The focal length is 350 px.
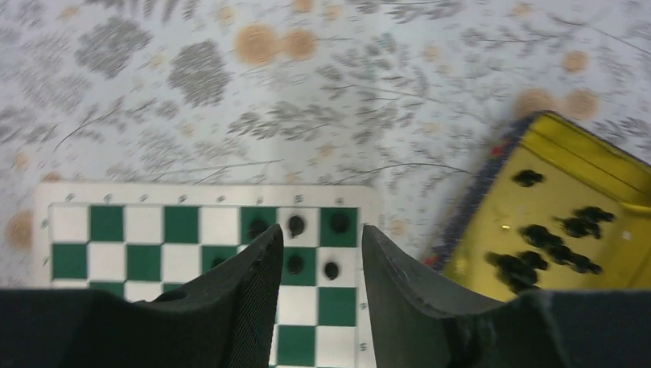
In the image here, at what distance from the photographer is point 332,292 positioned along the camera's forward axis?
1.051 ft

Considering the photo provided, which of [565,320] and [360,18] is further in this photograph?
[360,18]

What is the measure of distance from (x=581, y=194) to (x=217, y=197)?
0.330 m

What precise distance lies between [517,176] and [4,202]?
1.598 ft

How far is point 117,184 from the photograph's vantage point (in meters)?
0.330

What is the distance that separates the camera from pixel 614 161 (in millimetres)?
280

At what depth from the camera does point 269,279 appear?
110mm

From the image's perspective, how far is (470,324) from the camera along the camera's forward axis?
0.143 feet

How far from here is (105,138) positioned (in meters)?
0.332

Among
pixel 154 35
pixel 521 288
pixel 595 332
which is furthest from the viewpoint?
pixel 154 35

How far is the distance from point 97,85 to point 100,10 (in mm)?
72

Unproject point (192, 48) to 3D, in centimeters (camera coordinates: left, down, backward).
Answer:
(12.5, -12.8, -32.8)

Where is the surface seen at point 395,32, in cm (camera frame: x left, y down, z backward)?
(-6.4, -13.9, -32.0)

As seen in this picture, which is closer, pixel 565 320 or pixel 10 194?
pixel 565 320

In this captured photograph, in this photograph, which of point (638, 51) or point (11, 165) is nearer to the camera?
point (638, 51)

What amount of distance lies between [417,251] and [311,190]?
0.369 ft

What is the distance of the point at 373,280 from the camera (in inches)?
4.42

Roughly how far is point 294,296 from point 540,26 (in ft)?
1.095

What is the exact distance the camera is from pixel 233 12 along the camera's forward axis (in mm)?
327

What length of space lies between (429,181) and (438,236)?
0.167 feet

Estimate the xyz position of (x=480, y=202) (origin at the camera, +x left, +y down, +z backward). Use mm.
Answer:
(-116, 14, -260)

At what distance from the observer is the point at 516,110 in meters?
0.314

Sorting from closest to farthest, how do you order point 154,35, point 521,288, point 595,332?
point 595,332, point 521,288, point 154,35
